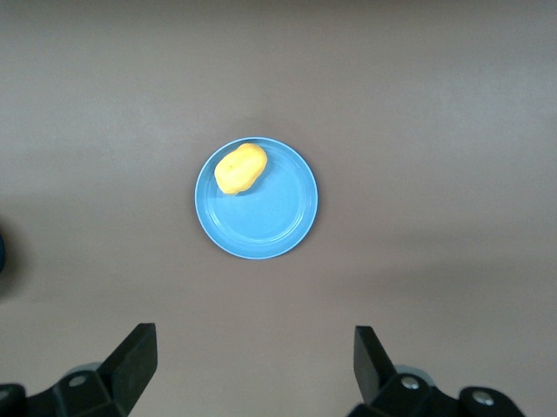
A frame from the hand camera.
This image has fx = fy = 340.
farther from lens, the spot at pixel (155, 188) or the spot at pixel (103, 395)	the spot at pixel (155, 188)
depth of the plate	56.4 centimetres
